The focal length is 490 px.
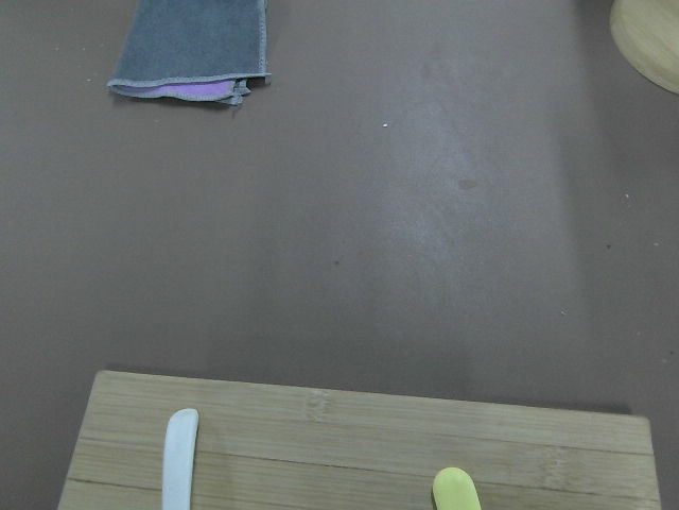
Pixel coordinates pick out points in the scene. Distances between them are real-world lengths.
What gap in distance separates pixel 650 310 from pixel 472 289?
112mm

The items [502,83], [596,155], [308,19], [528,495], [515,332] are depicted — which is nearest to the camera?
[528,495]

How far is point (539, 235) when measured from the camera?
0.34 meters

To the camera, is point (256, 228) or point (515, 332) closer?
point (515, 332)

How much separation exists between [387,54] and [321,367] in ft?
0.88

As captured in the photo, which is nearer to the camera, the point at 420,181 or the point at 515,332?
the point at 515,332

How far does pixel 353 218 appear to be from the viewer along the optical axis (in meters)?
0.36

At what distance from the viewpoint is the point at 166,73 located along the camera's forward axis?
414mm

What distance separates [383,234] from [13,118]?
13.31 inches

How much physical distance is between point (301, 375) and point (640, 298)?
8.83 inches

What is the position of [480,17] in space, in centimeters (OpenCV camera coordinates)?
(12.1, -20.5, 42.5)

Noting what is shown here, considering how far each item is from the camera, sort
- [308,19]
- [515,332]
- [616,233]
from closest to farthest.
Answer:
[515,332]
[616,233]
[308,19]

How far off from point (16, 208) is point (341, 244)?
10.20 inches

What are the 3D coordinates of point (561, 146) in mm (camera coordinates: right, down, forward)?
(165, -80, 367)

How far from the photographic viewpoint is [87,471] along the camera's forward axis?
28.4cm

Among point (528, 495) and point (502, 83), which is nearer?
point (528, 495)

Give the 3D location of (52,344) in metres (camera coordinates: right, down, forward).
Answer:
(-0.198, 0.063, 0.337)

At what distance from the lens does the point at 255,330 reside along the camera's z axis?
32.9 centimetres

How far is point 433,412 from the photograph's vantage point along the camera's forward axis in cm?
28.2

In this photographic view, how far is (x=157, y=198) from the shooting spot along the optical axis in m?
0.38

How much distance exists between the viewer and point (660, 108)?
0.37 metres

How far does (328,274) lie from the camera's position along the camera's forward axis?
341 mm

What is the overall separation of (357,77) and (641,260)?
0.26m
